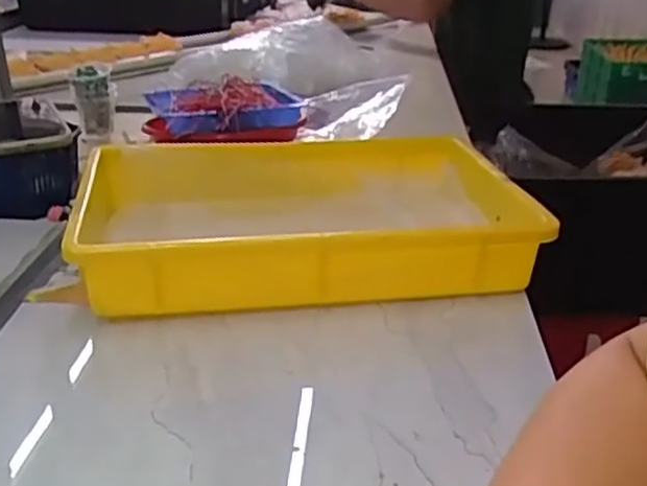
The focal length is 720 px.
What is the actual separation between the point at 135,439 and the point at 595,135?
121.8 cm

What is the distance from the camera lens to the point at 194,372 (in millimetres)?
481

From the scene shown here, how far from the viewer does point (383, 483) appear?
0.391 metres

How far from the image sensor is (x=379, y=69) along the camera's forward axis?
1.279 meters

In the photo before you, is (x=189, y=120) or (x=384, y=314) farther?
(x=189, y=120)

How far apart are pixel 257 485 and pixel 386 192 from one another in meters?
0.428

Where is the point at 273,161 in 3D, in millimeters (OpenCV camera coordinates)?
(-49, -79, 721)

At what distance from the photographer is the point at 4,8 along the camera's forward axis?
5.795 ft

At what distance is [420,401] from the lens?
1.494 feet

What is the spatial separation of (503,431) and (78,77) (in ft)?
2.464

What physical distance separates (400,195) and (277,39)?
1.702ft

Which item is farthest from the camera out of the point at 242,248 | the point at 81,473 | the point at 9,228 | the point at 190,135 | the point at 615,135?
the point at 615,135

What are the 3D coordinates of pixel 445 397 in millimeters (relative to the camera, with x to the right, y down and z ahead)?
(78, 100, 461)

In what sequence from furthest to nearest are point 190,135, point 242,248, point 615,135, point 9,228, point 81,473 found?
point 615,135
point 190,135
point 9,228
point 242,248
point 81,473

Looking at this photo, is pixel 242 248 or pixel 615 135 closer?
pixel 242 248

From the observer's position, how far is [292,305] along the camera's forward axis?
1.829 ft

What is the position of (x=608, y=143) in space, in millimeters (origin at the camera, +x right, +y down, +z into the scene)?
(539, -184, 1412)

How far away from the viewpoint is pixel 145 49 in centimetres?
141.4

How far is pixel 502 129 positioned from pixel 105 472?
106.1cm

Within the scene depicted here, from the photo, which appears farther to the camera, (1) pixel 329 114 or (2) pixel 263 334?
(1) pixel 329 114

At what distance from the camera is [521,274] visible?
1.882 feet

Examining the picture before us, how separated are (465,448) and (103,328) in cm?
28.0

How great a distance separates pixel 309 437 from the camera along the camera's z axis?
0.421 metres
